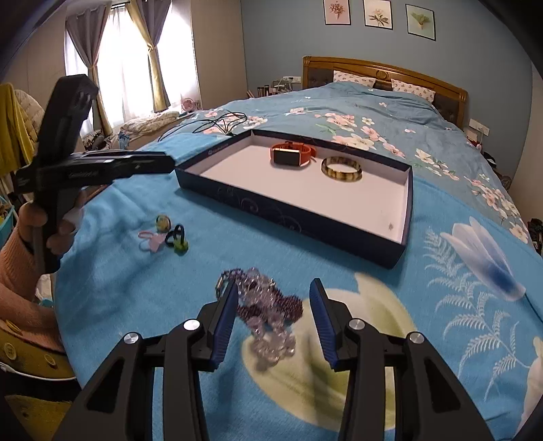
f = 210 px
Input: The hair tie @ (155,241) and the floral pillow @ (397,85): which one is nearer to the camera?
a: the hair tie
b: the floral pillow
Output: a: the hair tie
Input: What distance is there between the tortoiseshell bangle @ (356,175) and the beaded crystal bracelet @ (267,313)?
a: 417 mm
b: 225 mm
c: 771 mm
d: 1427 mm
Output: b: 225 mm
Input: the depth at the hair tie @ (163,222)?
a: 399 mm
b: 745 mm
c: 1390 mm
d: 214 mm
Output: d: 214 mm
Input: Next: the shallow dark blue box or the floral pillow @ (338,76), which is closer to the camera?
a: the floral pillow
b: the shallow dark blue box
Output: b: the shallow dark blue box
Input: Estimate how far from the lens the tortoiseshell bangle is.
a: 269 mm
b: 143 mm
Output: a: 269 mm
